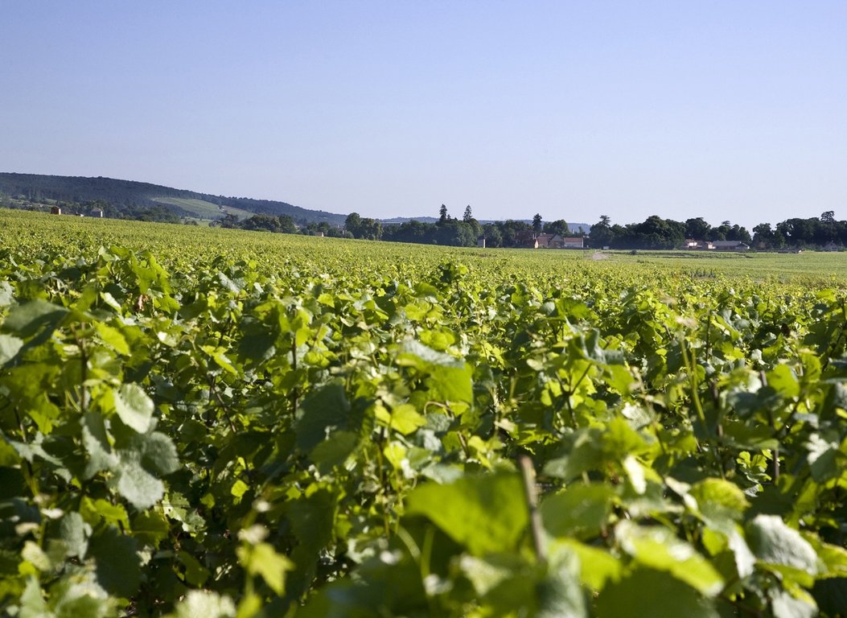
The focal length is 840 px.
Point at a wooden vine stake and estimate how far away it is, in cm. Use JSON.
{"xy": [532, 507], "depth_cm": 138.1}
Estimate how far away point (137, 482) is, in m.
1.405
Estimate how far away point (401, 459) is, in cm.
140.3
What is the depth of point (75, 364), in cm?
140.6
